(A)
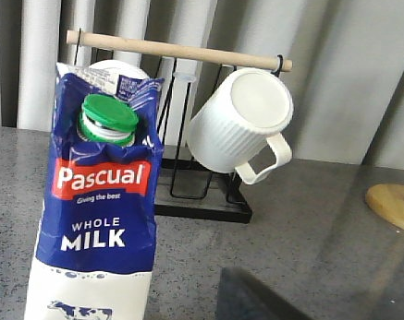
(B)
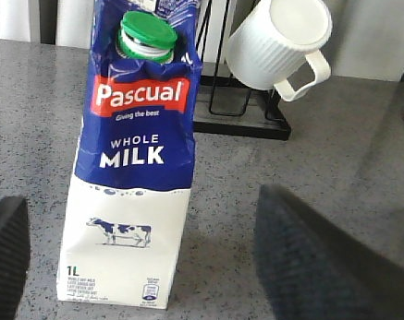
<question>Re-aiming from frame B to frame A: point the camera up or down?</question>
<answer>Up.</answer>
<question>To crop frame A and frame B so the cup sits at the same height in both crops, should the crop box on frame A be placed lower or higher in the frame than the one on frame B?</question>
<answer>Lower.</answer>
